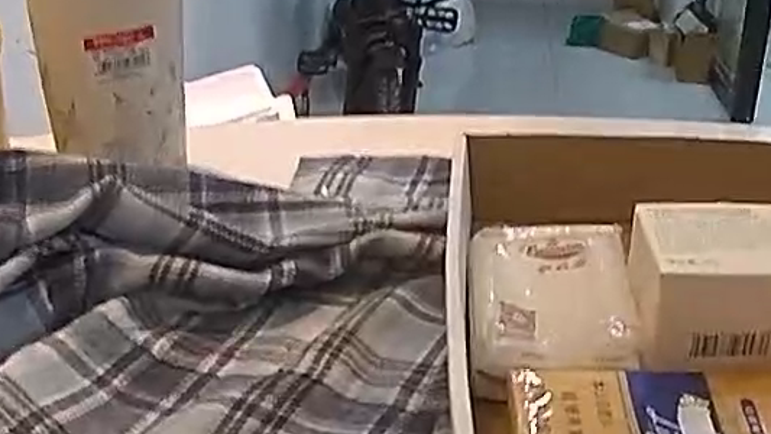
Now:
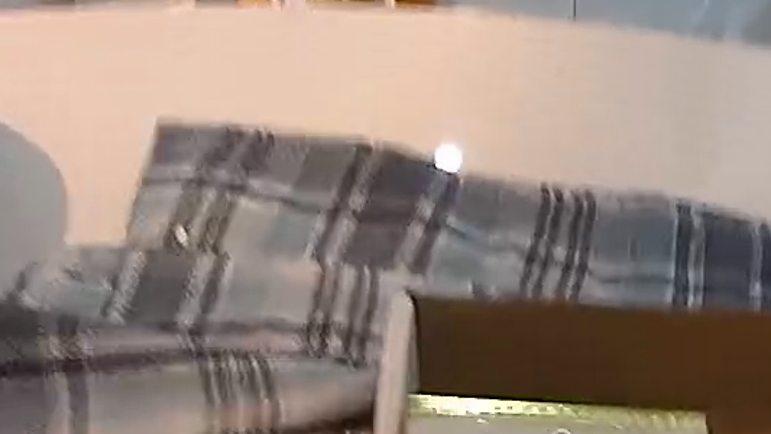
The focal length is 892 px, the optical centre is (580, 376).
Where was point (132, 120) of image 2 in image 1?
[280, 160]
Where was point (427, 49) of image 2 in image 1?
[459, 129]
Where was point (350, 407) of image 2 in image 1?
[433, 223]
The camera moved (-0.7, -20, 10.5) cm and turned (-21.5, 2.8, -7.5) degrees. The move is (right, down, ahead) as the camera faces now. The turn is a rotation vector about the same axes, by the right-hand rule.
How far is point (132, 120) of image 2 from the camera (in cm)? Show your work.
Match in image 1: (280, 160)
Lens distortion: too large to triangulate
Depth: about 24.6 cm
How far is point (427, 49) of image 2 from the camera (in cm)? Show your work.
Match in image 1: (459, 129)
Lens distortion: too large to triangulate
Depth: about 28.8 cm
